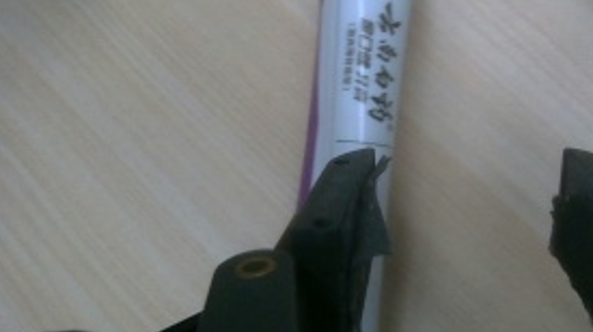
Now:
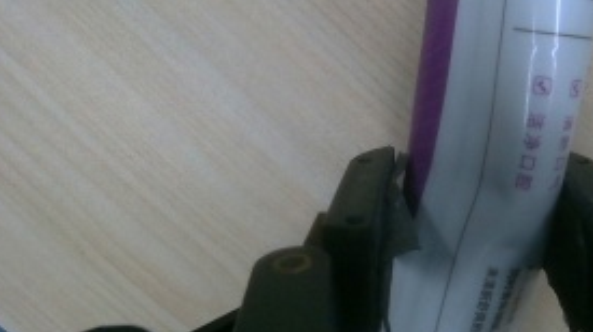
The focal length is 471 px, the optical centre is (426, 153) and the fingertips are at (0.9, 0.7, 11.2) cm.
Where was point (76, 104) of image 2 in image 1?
[73, 213]
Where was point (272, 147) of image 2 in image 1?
[207, 240]
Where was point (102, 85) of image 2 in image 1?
[95, 200]
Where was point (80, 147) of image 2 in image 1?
[68, 245]
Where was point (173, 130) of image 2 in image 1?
[138, 230]
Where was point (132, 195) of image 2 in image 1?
[99, 283]
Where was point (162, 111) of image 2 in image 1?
[133, 215]
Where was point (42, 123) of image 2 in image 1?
[44, 228]
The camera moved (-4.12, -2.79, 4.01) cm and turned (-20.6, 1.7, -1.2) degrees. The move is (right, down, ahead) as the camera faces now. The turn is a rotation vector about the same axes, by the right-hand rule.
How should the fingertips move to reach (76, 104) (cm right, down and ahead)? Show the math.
In image 1: (73, 213)
Lens distortion: small
Without the rotation = (73, 213) rotated by (20.6, -1.7, 1.2) degrees = (43, 33)
Parallax in y = 33 - 104 = -71 px
Pixels from centre = 33 - 153 = -120 px
Depth = (focal length * move down - pixels from centre * move ahead) / parallax = (471 * (-2.79) - (-120) * 4.01) / (-71) = (-1314.09 - (-481.2)) / (-71) = -832.89 / (-71) = 11.7 cm
Right of the camera = (x - centre x) * depth / focal length = (76 - 426) * 11.7 / 471 = -8.7 cm
Down from the camera = (y - centre y) * depth / focal length = (104 - 153) * 11.7 / 471 = -1.2 cm
From the fingertips = (right, down, depth) - fingertips = (-8.7, -1.2, 11.7) - (0.9, 0.7, 11.2) = (-9.6, -1.9, 0.5) cm
Is that point where the fingertips would close? no
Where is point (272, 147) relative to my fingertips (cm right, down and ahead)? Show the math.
In image 1: (207, 240)
Lens distortion: small
Without the rotation = (207, 240) rotated by (20.6, -1.7, 1.2) degrees = (190, 64)
Parallax in y = 64 - 147 = -83 px
Pixels from centre = 64 - 153 = -89 px
Depth = (focal length * move down - pixels from centre * move ahead) / parallax = (471 * (-2.79) - (-89) * 4.01) / (-83) = (-1314.09 - (-356.89)) / (-83) = -957.2 / (-83) = 11.5 cm
Right of the camera = (x - centre x) * depth / focal length = (272 - 426) * 11.5 / 471 = -3.8 cm
Down from the camera = (y - centre y) * depth / focal length = (147 - 153) * 11.5 / 471 = -0.1 cm
From the fingertips = (right, down, depth) - fingertips = (-3.8, -0.1, 11.5) - (0.9, 0.7, 11.2) = (-4.7, -0.8, 0.3) cm
Is that point where the fingertips would close? maybe
